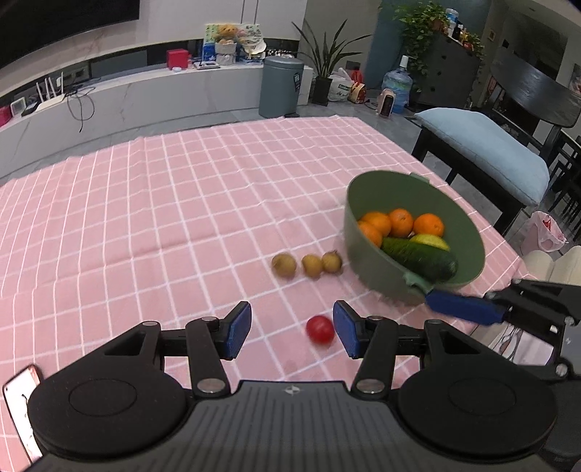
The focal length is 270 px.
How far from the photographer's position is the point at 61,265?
25.7 centimetres

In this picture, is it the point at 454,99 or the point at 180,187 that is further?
the point at 454,99

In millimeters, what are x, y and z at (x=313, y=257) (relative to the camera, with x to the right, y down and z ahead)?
(24, 18, 307)

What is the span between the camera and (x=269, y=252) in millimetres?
330

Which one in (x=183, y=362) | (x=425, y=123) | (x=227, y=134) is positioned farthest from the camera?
(x=425, y=123)

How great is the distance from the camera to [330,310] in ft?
0.943

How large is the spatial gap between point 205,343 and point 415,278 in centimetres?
20.3

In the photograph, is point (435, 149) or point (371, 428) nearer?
point (371, 428)

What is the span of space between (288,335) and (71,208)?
1.275ft

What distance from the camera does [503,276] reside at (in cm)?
36.7

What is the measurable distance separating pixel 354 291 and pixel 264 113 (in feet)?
5.279

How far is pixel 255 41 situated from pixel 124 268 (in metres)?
1.874

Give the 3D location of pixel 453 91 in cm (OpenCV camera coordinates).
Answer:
(191.2, -178.4, 241.5)

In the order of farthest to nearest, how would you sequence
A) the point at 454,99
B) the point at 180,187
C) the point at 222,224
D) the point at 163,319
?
the point at 454,99
the point at 180,187
the point at 222,224
the point at 163,319

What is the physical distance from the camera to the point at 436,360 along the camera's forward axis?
64mm

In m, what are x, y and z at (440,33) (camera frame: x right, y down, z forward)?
(1.470, -2.069, 1.764)

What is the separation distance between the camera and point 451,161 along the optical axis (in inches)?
27.24

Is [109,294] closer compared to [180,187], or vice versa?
[109,294]

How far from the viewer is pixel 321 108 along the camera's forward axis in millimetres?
1922

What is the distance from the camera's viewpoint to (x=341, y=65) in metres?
2.008

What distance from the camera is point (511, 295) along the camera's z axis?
0.415 feet

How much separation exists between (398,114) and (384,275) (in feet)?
8.144

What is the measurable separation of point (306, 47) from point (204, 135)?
1798 millimetres
